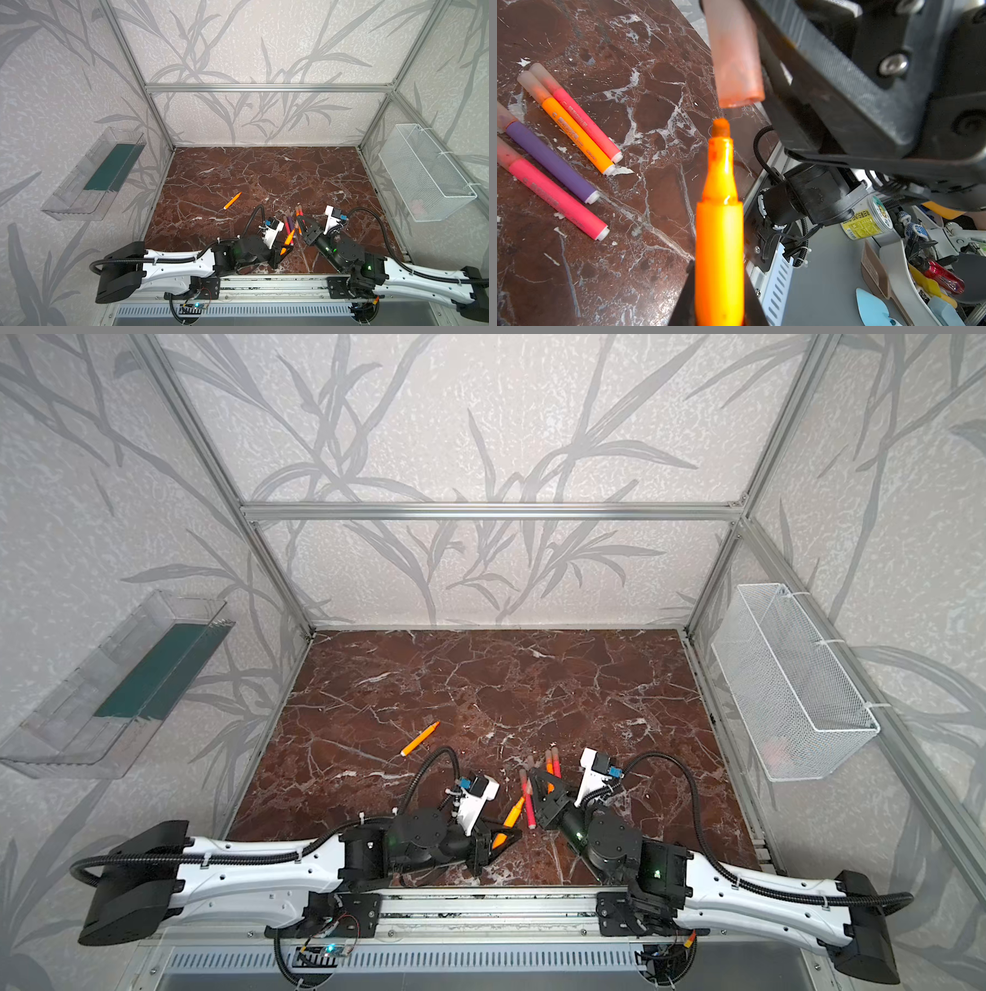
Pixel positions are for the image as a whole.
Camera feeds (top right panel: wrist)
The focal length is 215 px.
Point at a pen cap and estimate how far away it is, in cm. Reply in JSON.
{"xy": [734, 44], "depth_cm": 6.5}
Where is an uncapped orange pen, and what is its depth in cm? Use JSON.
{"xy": [719, 239], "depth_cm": 6.2}
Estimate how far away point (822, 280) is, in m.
0.390
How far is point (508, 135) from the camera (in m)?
0.202
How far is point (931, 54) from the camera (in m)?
0.070
